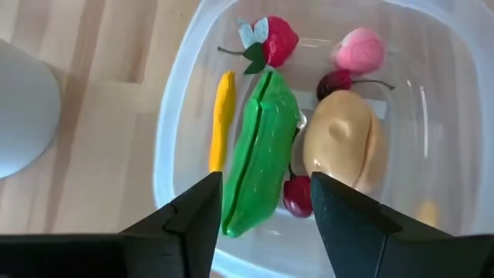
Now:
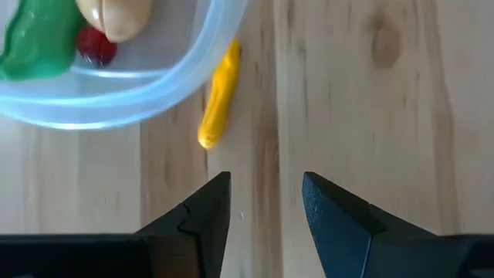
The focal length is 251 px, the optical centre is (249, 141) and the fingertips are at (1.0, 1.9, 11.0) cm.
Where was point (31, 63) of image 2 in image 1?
[250, 214]
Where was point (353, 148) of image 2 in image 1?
out of view
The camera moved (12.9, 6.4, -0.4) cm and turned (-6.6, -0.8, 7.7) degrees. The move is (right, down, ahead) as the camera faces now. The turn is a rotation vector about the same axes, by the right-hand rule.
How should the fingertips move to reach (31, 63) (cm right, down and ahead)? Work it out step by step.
Match in image 1: (250, 214)
Lens distortion: small
With the camera's turn undone = (250, 214) rotated by (6.6, 0.8, -7.7) degrees = (261, 183)
Disparity in x = 261 - 31 = 230 px
Pixels from centre = 261 - 249 = 12 px
Depth = (focal length × move right - pixels from centre × move ahead) / disparity = (251 × 12.9 - 12 × (-0.4)) / 230 = (3237.9 - (-4.8)) / 230 = 3242.7 / 230 = 14.1 cm
Right of the camera ≈ -12.4 cm
Down from the camera ≈ -4.4 cm
Offset = (right, down, depth) - fingertips = (-12.4, -4.4, 14.1) - (1.0, 1.9, 11.0) = (-13.4, -6.3, 3.1) cm
Between the fingers? no
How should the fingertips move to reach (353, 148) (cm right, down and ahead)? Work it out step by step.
Match in image 1: out of view, so can't triangulate
Depth ≈ 15.0 cm
Right of the camera = (x - centre x) × depth / focal length = (353 - 249) × 15.0 / 251 = 6.2 cm
Down from the camera = (y - centre y) × depth / focal length = (148 - 141) × 15.0 / 251 = 0.4 cm
Offset = (right, down, depth) - fingertips = (6.2, 0.4, 15.0) - (1.0, 1.9, 11.0) = (5.2, -1.5, 4.0) cm
Between the fingers? no
